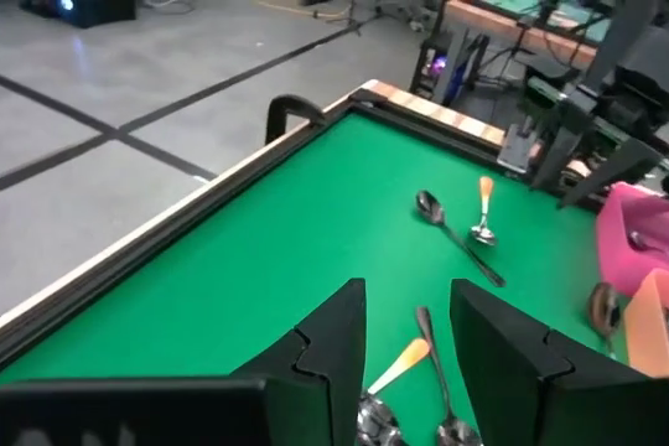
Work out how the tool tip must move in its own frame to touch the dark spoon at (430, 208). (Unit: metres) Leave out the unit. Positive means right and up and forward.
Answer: [0.068, -0.108, 0.426]
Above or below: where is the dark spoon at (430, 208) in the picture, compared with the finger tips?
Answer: above
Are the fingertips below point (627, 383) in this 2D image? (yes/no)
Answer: no
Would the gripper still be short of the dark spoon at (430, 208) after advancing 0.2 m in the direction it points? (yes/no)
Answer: yes
